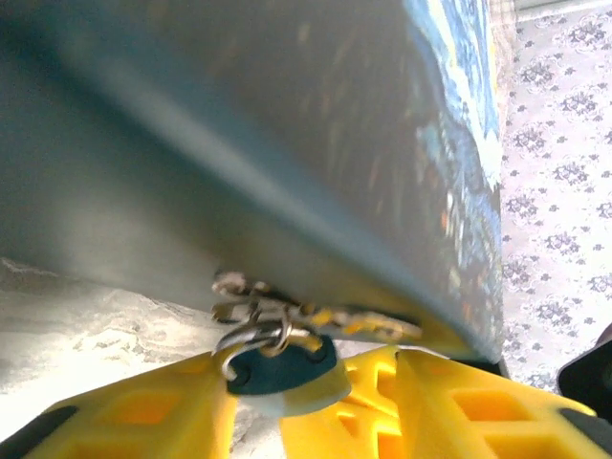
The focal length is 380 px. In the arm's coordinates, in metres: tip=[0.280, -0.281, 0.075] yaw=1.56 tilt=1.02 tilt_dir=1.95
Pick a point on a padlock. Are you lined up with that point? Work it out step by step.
Padlock: pixel (278, 368)
Where the gripper would land if it went straight down: (315, 371)
Offset right in the picture ≈ -0.013 m
Offset up in the picture ≈ 0.006 m
Picture right, in the arm's axes = (cos(yaw), sin(yaw)) = (cos(1.56), sin(1.56)) = (0.011, 1.000)
Picture up, in the arm's axes = (-sin(yaw), cos(yaw)) = (-1.000, 0.011)
Move = offset right · picture right + offset up · picture up = -0.013 · (0.011, 1.000) + 0.006 · (-1.000, 0.011) = (-0.006, -0.013) m
Target = tip + move = (0.280, -0.281) + (-0.006, -0.013) = (0.274, -0.294) m
Distance to move = √((-0.006)² + (-0.013)²) = 0.014 m
Lined up (within 0.02 m)? 0.014 < 0.02, so yes
